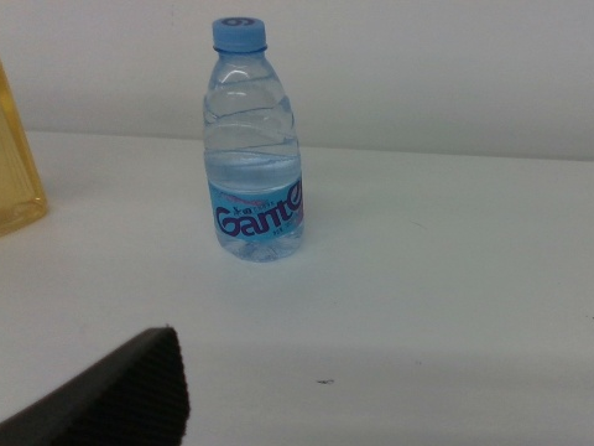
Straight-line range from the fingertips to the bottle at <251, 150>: 27.4 cm.
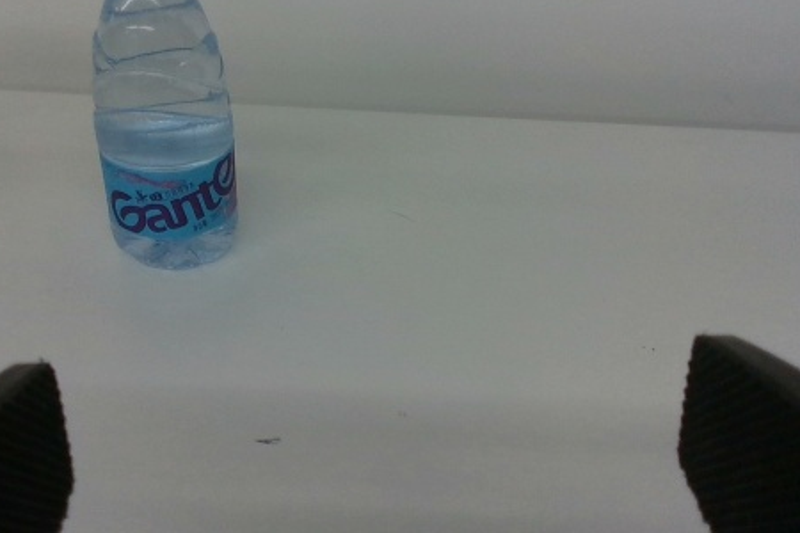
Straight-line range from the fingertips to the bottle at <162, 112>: 27.5 cm.
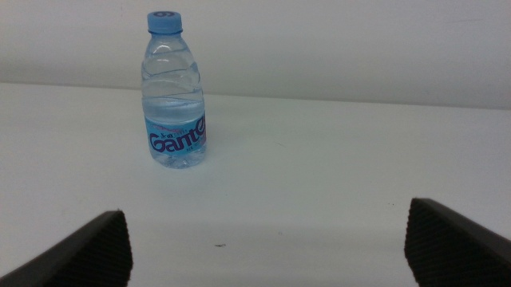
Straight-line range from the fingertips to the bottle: 27.5 cm.
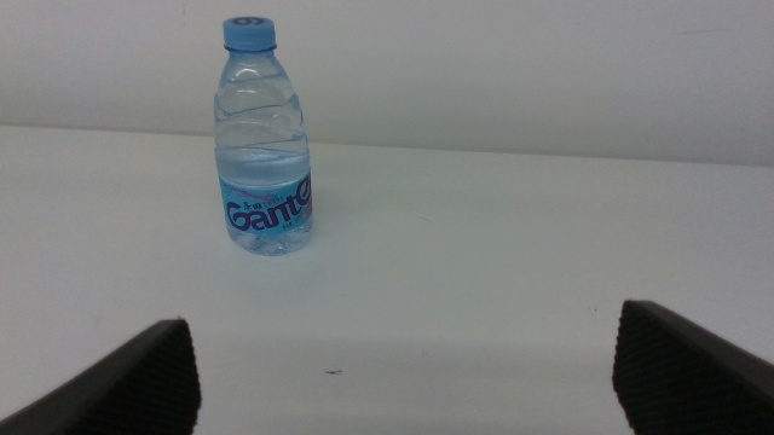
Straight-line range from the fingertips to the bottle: 27.5 cm.
